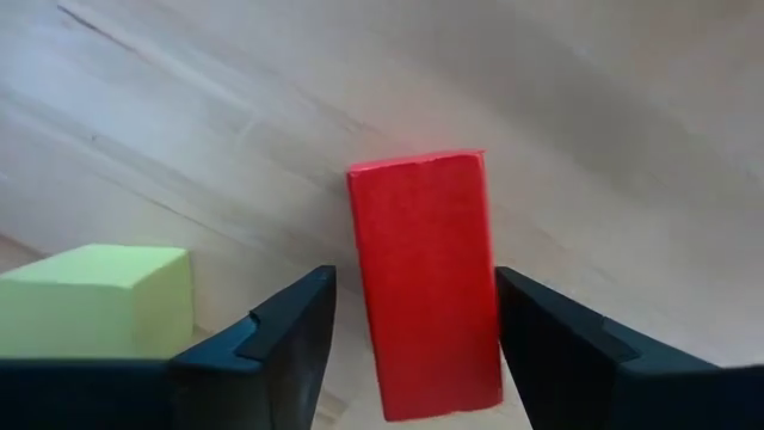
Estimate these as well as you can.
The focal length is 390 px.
> Closer to the jaws, the yellow-green block near 97,300 or is it the red block near 424,300?
the red block
